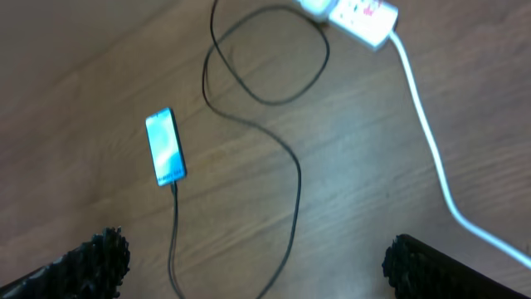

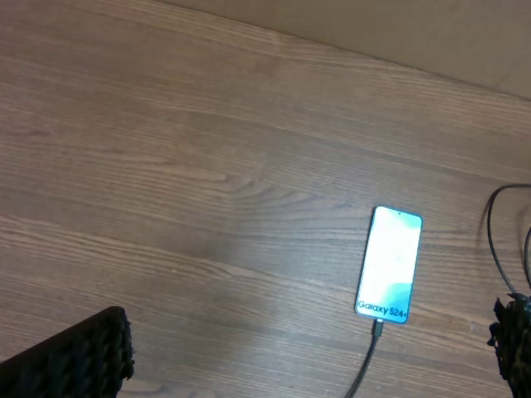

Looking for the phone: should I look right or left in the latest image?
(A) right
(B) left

A

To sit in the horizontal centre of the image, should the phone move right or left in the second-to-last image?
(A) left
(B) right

B

